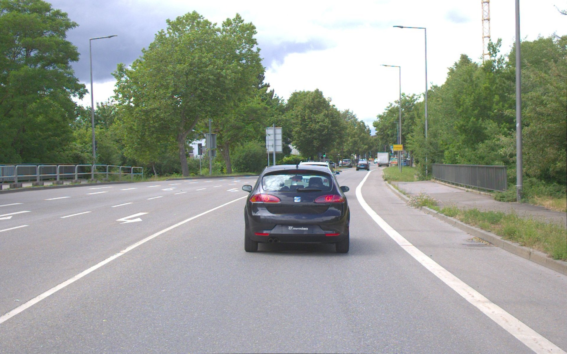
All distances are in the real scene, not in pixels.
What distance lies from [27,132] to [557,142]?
35.4m

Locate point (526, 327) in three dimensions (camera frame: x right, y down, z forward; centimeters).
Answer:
(223, 139, 919)

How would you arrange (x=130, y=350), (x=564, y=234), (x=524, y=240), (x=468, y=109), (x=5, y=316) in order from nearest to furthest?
(x=130, y=350) < (x=5, y=316) < (x=564, y=234) < (x=524, y=240) < (x=468, y=109)

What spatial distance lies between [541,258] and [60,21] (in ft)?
162

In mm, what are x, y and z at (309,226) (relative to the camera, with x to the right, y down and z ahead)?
(437, 809, 15554)

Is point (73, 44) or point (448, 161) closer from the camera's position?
point (448, 161)

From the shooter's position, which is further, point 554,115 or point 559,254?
point 554,115

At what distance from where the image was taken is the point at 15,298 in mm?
10759

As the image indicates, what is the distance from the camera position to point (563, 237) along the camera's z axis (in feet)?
52.2

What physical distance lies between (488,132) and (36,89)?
27.6 meters

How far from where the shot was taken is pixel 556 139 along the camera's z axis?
1319 inches

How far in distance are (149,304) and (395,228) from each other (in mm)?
11963

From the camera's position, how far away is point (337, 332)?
8881mm

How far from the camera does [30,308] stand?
393 inches

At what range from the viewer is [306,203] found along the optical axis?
1552cm

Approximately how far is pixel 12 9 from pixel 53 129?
8158 millimetres

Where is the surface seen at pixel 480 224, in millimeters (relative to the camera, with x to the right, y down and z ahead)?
(4280, 1082, 21764)

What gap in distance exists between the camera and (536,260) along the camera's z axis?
15.3 m

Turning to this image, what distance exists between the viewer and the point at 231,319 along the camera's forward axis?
373 inches

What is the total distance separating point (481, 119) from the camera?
57.0 metres

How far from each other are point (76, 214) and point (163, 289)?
49.5 ft

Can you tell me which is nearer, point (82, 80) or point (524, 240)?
point (524, 240)

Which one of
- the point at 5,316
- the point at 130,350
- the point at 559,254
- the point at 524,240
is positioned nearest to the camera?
the point at 130,350
